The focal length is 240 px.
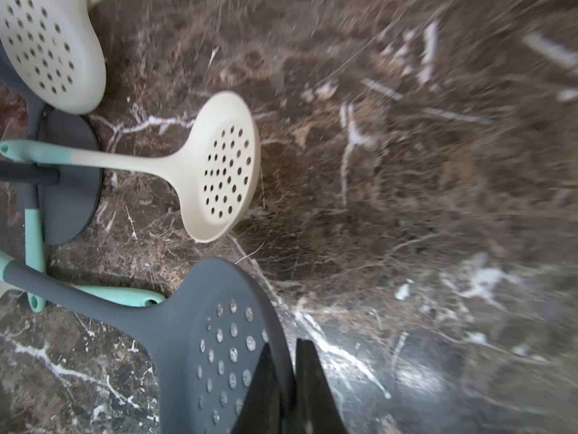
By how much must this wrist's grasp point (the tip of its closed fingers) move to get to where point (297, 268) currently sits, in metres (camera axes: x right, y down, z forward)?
(0.006, -0.013, 0.093)

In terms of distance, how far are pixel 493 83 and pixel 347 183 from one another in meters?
0.106

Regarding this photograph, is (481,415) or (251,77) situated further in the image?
(251,77)

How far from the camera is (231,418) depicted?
107 millimetres

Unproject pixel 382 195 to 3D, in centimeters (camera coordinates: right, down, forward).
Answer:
(6.6, -1.4, 17.1)

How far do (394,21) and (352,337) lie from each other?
211 mm

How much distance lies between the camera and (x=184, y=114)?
0.223m

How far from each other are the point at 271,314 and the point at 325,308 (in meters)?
0.098

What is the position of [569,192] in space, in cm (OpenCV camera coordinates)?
(16.3, -1.3, 14.1)

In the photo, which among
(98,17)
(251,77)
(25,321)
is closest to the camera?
(251,77)

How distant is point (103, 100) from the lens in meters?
0.255

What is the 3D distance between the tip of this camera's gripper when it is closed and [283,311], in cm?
9.8

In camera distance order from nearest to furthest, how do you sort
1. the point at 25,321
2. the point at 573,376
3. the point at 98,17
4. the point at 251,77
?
the point at 573,376 < the point at 251,77 < the point at 98,17 < the point at 25,321

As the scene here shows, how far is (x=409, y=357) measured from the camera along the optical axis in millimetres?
164

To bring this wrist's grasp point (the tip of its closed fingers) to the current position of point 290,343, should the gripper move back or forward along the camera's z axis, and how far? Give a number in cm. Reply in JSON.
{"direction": "forward", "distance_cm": 9.3}

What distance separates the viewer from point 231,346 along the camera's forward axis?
0.111 m

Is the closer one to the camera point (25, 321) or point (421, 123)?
point (421, 123)

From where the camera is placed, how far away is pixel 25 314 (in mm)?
286

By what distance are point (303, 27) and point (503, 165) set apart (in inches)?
6.62

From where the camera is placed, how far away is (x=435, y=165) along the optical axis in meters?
0.162

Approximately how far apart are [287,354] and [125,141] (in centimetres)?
25.9

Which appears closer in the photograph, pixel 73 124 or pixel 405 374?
pixel 405 374

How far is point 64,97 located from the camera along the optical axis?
22.8 centimetres

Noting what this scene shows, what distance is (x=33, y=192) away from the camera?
0.861 ft

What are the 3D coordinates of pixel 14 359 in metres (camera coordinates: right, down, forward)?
(-0.328, 0.159, 0.290)

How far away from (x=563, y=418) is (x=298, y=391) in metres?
0.180

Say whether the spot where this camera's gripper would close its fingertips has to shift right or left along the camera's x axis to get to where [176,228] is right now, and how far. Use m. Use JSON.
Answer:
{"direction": "left", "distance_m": 0.104}
